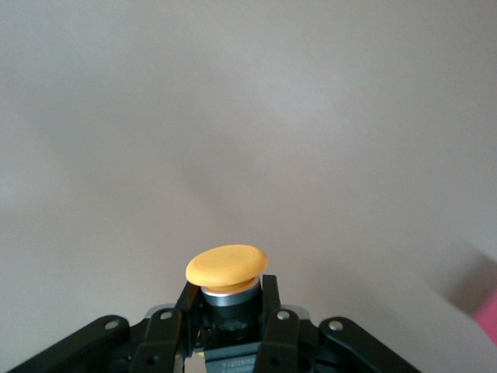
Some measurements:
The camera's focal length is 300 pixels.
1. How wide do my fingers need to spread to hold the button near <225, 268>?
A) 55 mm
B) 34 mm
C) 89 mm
B
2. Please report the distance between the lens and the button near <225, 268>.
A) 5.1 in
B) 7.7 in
A
